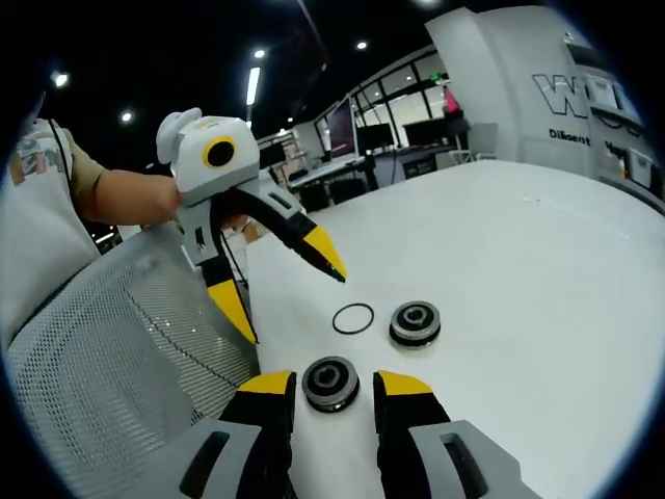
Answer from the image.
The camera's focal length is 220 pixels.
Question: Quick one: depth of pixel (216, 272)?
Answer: Around 14.4 cm

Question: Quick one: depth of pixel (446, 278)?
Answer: Around 22.6 cm

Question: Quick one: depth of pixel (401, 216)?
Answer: Around 42.4 cm

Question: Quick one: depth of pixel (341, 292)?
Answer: Around 26.4 cm

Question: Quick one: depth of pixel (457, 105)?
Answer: Around 152.2 cm

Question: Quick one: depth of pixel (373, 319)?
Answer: Around 20.9 cm

